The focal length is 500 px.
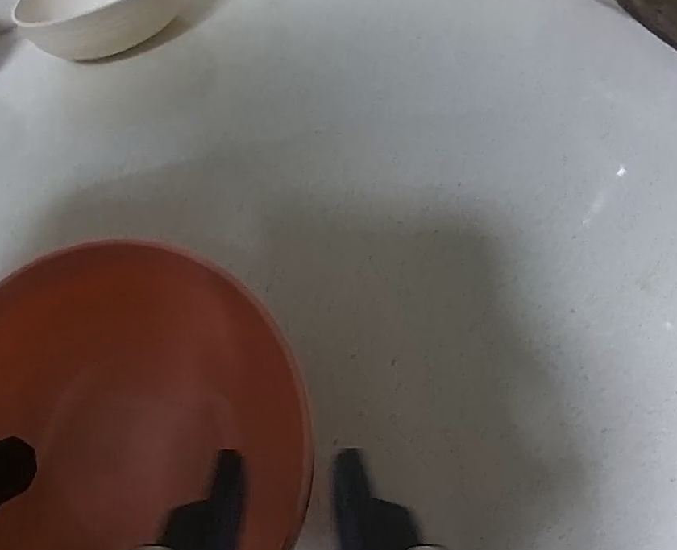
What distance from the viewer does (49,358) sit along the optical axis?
15.3cm

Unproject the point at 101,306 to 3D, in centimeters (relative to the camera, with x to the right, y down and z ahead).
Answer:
(-8.0, 0.9, 15.5)

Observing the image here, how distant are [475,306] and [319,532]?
10.5 cm

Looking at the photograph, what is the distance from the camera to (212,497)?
9.3 centimetres

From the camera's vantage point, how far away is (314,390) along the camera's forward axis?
0.176 m

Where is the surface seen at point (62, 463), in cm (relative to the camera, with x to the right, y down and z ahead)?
(-9.9, 6.6, 14.9)

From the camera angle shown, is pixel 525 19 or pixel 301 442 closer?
pixel 301 442

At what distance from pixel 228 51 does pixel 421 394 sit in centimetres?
23.8

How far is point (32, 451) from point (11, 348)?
0.039 meters

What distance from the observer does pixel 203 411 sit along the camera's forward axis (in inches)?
6.14

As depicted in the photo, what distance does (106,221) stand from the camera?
0.217 meters

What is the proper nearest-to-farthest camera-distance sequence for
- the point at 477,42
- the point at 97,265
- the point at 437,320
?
1. the point at 97,265
2. the point at 437,320
3. the point at 477,42

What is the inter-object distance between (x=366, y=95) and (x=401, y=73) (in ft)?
0.102

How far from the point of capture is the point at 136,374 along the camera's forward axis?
0.161m

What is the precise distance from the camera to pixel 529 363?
0.181 m

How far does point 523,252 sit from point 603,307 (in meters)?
0.043

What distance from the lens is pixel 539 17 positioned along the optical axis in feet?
1.056

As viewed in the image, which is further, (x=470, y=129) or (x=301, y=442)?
(x=470, y=129)

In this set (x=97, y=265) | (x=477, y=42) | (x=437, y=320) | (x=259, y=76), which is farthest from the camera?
(x=477, y=42)

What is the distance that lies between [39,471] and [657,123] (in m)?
0.378

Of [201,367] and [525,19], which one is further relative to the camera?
[525,19]

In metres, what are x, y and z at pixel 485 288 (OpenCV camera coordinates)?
(0.060, 0.005, 0.198)

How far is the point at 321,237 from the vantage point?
0.211 metres
